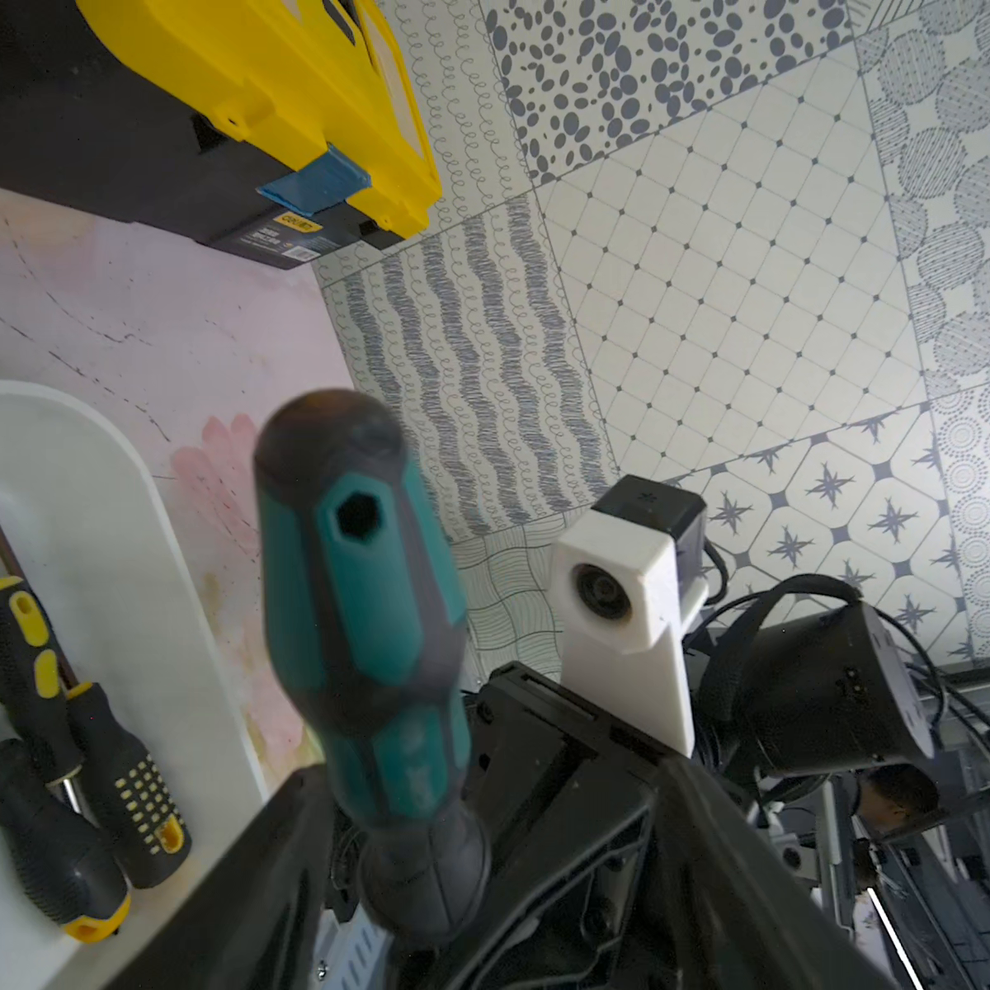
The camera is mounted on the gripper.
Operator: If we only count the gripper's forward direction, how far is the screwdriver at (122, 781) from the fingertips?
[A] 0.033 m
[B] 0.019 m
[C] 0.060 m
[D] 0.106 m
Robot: D
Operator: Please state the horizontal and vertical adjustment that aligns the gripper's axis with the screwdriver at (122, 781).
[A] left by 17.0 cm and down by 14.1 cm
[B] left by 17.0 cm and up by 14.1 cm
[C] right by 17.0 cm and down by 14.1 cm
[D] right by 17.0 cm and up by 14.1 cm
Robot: A
